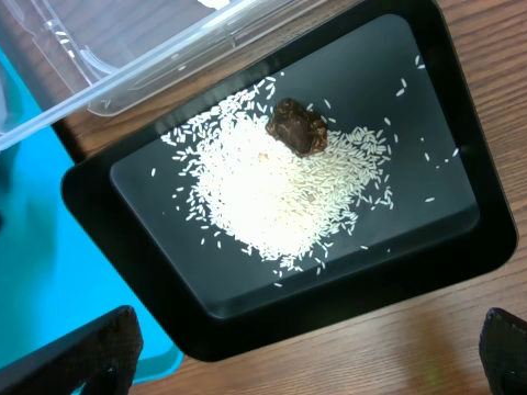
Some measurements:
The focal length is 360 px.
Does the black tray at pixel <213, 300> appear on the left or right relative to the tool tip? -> Going by the photo, left.
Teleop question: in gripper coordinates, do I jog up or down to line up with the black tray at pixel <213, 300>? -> Shift down.
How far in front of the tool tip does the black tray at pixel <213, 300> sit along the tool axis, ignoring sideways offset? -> Looks like 0.181 m.
